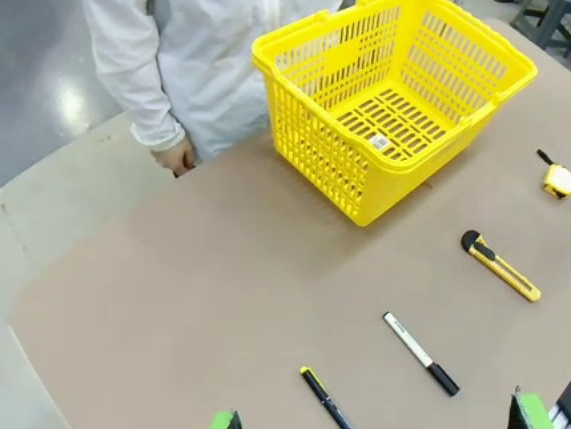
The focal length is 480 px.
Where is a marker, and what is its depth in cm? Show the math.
Pixel: (429, 364)
Edge pixels: (385, 313), (455, 393)
Apparent span = sqrt((455 - 385)^2 + (393 - 313)^2) = 106 px
Actual span: about 13.7 cm
Distance = focal length * actual span / apparent span = 480 * 13.7 / 106 = 62.0 cm
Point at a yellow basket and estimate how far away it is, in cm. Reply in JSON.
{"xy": [382, 87], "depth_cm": 80.8}
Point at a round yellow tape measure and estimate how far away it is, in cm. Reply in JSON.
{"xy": [559, 181], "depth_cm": 76.5}
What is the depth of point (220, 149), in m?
0.93
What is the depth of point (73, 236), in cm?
154.0
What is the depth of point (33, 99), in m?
1.80
